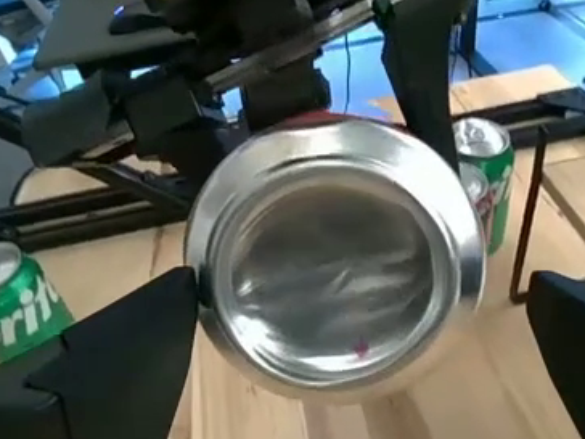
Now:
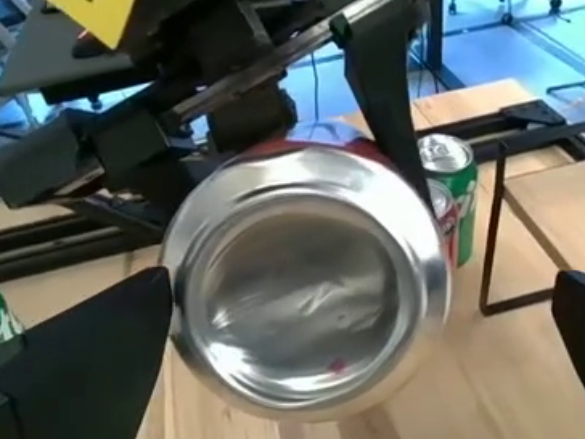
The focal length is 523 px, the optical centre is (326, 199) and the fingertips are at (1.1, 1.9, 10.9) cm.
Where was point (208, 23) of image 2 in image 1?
out of view
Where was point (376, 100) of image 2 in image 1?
[413, 82]
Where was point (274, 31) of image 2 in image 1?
[315, 5]
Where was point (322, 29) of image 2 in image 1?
[363, 8]
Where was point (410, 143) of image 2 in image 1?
[445, 126]
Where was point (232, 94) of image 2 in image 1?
[267, 68]
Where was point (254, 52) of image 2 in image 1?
[295, 24]
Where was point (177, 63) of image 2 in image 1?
[215, 31]
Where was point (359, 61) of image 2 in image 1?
[399, 42]
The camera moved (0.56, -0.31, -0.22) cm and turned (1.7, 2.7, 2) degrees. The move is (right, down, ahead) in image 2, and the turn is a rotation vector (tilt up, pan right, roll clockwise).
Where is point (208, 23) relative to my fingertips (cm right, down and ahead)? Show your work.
In image 1: out of view, so can't triangulate
Depth ≈ 15.8 cm
Right of the camera = (x - centre x) * depth / focal length = (208 - 326) * 15.8 / 523 = -3.6 cm
Down from the camera = (y - centre y) * depth / focal length = (23 - 199) * 15.8 / 523 = -5.3 cm
Offset = (right, down, depth) - fingertips = (-3.6, -5.3, 15.8) - (1.1, 1.9, 10.9) = (-4.7, -7.2, 4.9) cm
Would the fingertips close on that exact spot? no
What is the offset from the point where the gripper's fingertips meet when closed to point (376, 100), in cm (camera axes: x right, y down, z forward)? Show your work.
In image 1: (413, 82)
Lens distortion: small
Without the rotation = (413, 82) rotated by (-1.7, -2.7, -2) degrees = (384, 96)
Parallax in x = 384 - 376 = 8 px, too small to triangulate
Depth ≈ 17.5 cm
Right of the camera = (x - centre x) * depth / focal length = (376 - 326) * 17.5 / 523 = 1.7 cm
Down from the camera = (y - centre y) * depth / focal length = (100 - 199) * 17.5 / 523 = -3.3 cm
Offset = (right, down, depth) - fingertips = (1.7, -3.3, 17.5) - (1.1, 1.9, 10.9) = (0.6, -5.2, 6.6) cm
Would the fingertips close on that exact spot? no
